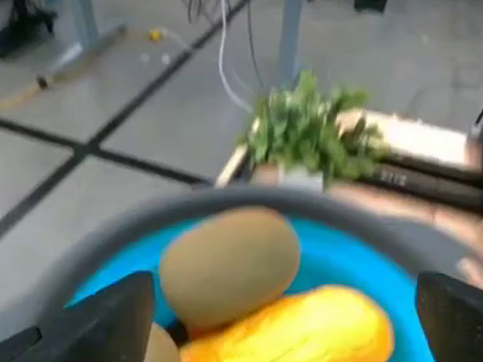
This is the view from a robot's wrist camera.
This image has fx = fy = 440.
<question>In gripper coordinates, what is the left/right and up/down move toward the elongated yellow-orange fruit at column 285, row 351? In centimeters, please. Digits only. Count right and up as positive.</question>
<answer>0.6, -6.8</answer>
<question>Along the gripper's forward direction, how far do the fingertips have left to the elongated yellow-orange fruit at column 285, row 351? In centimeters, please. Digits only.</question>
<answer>6.7</answer>
